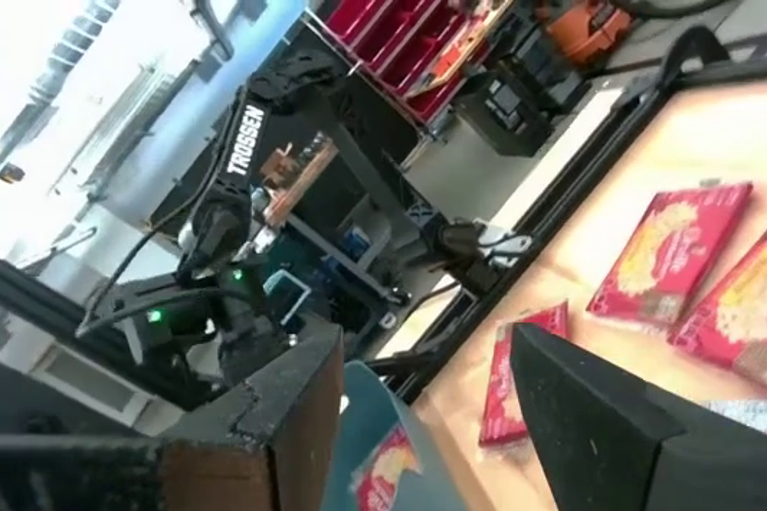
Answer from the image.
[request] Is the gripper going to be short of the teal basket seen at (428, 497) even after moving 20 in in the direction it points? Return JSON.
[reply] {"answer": false}
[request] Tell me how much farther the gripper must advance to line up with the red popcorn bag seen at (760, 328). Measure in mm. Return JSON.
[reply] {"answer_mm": 207}
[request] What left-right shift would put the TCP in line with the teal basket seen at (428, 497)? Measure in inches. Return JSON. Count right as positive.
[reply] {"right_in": 1.2}
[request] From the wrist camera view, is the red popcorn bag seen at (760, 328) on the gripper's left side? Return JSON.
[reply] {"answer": false}
